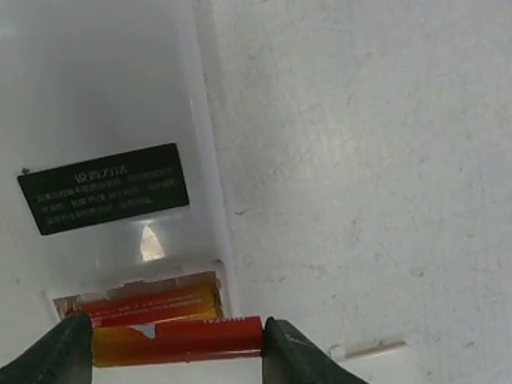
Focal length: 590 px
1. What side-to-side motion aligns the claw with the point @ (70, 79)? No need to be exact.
2 cm left
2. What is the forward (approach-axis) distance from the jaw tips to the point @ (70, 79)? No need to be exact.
2 cm
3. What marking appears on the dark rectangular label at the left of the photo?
Lines of printed Chinese text
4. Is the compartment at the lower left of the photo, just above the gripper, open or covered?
Open
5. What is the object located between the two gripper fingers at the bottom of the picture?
It is a red and yellow cylindrical battery.
